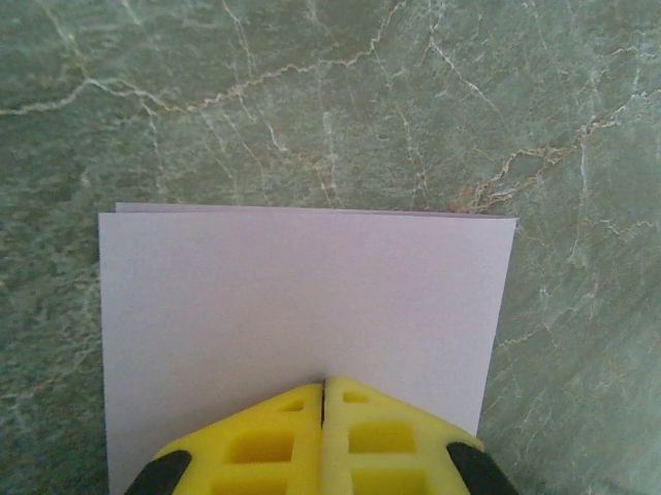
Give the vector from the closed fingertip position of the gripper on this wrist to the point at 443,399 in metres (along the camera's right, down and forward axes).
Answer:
(0.033, 0.009, 0.023)

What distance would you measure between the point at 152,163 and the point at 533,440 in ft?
0.524

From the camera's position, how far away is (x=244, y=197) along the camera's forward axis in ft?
0.244

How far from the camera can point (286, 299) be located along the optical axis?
0.268 ft

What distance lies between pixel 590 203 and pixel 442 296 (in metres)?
0.074

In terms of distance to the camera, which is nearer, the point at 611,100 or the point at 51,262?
the point at 51,262

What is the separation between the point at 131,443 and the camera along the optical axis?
0.072 m

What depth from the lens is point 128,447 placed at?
0.234ft

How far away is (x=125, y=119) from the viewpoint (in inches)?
2.44

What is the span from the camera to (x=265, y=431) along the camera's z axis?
0.071m

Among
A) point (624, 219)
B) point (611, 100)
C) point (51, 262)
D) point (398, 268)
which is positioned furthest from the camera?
point (624, 219)

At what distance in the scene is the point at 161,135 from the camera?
6.5 centimetres

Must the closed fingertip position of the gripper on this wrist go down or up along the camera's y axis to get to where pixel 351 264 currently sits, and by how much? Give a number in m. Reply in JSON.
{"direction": "up", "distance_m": 0.031}

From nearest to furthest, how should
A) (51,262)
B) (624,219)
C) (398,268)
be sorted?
1. (51,262)
2. (398,268)
3. (624,219)

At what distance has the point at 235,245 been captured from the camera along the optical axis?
74 millimetres

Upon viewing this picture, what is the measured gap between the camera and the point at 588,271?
0.147m

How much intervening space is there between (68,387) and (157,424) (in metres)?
0.017

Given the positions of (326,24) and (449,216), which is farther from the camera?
(449,216)

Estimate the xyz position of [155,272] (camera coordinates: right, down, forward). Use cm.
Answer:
(-2.8, 0.4, 6.8)

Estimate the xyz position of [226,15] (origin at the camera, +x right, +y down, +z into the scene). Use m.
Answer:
(-0.016, -0.039, 0.067)

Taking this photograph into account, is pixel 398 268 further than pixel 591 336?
No

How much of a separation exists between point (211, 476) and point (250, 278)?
33mm

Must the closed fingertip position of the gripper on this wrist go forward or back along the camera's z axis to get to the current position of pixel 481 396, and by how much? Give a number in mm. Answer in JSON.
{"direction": "forward", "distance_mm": 31}

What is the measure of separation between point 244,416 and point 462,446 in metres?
0.037

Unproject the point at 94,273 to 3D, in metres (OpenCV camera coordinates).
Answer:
(-0.037, 0.004, 0.064)

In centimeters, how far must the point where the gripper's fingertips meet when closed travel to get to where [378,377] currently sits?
1.4
